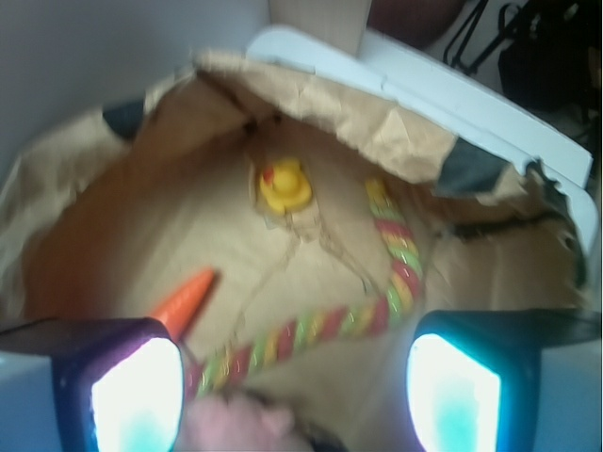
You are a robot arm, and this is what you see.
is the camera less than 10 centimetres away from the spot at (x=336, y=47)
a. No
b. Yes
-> a. No
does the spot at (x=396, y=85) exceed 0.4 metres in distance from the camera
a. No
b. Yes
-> a. No
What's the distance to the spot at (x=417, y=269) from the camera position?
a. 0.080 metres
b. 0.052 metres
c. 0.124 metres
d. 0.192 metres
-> d. 0.192 metres
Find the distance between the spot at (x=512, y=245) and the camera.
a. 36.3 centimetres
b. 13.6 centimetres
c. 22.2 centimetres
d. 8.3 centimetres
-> b. 13.6 centimetres
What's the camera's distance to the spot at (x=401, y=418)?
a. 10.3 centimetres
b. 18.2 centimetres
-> b. 18.2 centimetres
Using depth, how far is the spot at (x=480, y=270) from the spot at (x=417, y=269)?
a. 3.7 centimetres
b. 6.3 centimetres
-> a. 3.7 centimetres
